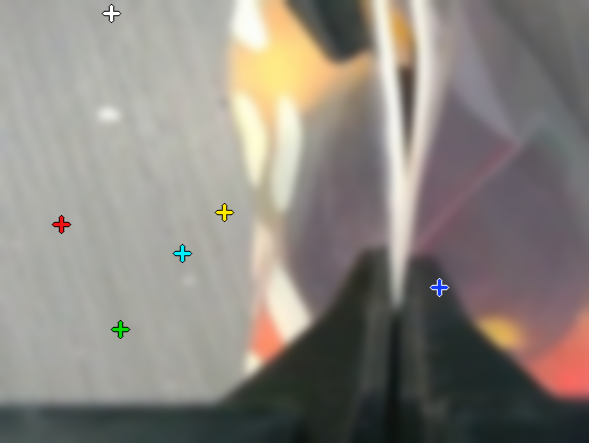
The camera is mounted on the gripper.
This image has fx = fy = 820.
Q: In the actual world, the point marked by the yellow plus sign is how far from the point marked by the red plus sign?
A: I get 73 millimeters.
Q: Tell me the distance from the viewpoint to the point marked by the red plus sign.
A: Its depth is about 379 millimeters.
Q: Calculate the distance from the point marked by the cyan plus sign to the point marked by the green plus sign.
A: Somewhere around 46 millimeters.
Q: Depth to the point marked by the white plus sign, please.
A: It's 357 millimeters away.
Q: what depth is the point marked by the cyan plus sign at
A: Maybe 373 millimeters.
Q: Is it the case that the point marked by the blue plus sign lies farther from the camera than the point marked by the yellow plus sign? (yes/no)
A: No.
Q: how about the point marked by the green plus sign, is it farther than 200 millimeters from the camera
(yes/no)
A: Yes.
